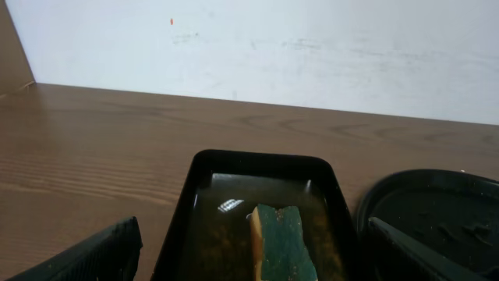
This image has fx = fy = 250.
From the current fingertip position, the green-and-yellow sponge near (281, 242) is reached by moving 29 mm right, 125 mm down and 108 mm forward.
